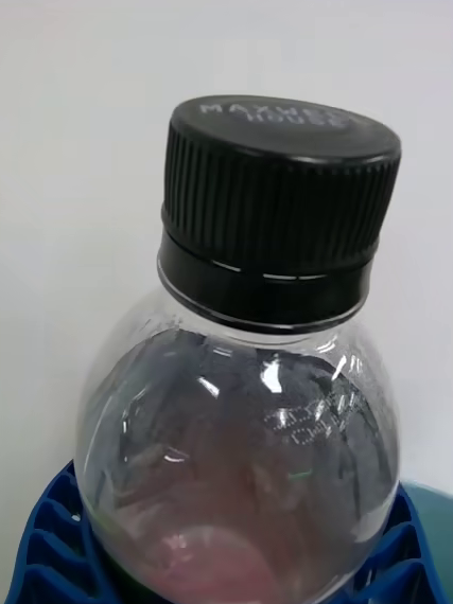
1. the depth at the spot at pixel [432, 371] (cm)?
31.7 cm
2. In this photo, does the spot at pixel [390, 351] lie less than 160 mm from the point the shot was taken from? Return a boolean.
false
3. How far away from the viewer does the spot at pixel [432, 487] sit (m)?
0.347 m
